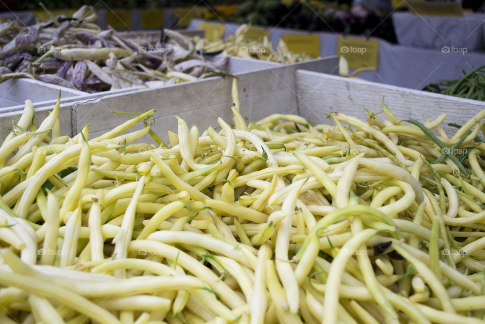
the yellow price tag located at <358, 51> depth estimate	2.11 meters
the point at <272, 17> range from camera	2.55 meters
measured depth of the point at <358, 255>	1.11 meters
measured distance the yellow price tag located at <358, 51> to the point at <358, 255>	1.12 meters
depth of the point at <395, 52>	2.09 meters
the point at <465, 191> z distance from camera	1.29 meters
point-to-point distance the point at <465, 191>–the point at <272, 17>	1.42 meters
